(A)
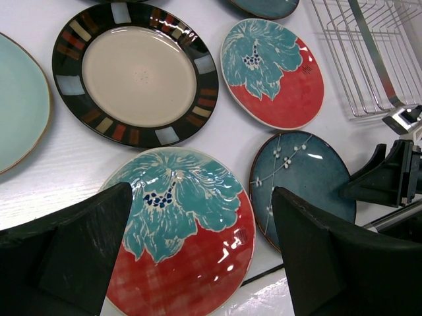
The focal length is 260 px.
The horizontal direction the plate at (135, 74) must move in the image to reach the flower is right.
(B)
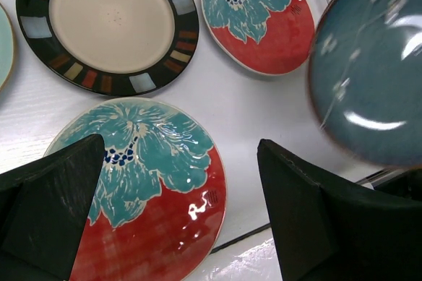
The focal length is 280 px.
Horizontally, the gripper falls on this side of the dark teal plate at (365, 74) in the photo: left
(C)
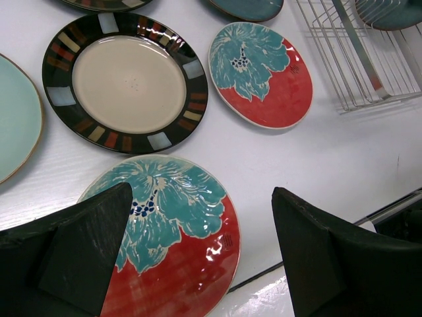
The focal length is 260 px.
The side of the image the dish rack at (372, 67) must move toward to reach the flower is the left.
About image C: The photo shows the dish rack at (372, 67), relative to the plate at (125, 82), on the right.
